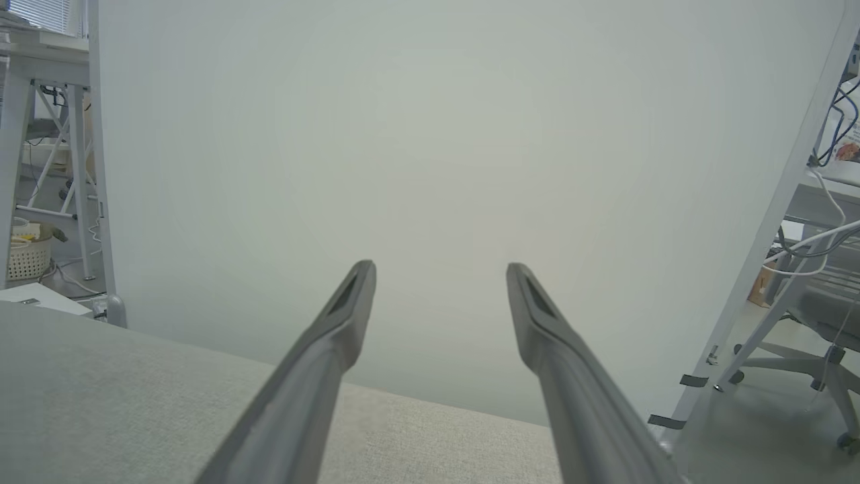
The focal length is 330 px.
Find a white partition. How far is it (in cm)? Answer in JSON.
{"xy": [437, 134], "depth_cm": 52.7}
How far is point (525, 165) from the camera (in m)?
0.515
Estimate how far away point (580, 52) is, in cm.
46.4
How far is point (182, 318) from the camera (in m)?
0.716
